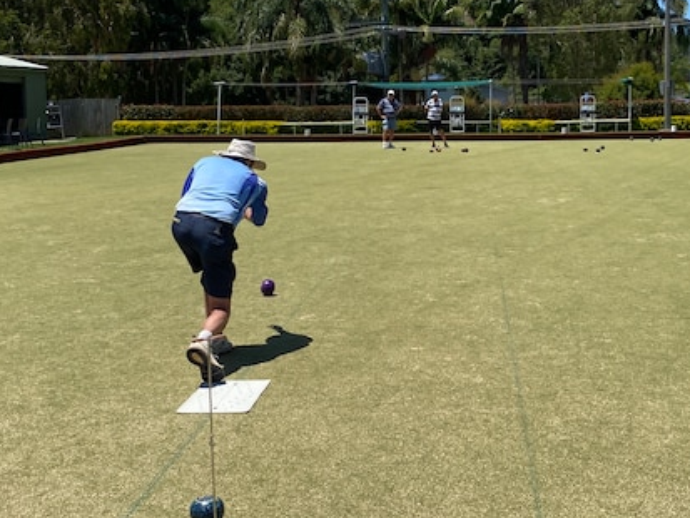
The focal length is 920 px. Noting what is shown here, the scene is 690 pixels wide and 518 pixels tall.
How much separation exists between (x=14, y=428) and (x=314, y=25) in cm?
4650

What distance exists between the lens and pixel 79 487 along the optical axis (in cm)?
403

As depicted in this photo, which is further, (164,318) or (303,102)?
(303,102)

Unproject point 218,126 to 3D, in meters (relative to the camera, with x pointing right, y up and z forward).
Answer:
(-5.51, 5.85, 40.90)

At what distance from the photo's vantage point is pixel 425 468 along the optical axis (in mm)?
4025

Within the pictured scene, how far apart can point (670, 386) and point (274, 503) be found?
2.39 meters

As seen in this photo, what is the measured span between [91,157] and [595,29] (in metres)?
28.6

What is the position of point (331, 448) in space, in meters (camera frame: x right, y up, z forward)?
(-0.05, -0.86, 4.29)

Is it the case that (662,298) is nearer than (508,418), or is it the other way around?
(508,418)

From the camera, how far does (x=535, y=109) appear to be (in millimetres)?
41573

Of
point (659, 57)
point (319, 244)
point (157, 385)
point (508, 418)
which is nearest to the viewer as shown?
point (508, 418)

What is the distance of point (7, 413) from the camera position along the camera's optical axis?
16.5 ft

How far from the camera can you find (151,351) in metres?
6.11

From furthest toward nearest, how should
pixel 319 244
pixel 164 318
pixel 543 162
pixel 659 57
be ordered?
pixel 659 57 → pixel 543 162 → pixel 319 244 → pixel 164 318

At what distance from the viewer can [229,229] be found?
582cm

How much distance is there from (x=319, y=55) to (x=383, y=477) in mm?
47461

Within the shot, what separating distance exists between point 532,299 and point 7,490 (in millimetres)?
4276

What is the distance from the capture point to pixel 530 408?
4.73 metres

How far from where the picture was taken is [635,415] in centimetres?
454

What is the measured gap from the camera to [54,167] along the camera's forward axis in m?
23.4

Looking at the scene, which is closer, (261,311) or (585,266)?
(261,311)

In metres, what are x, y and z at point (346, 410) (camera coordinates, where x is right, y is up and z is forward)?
(0.02, -0.77, 4.81)

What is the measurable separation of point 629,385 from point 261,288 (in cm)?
357
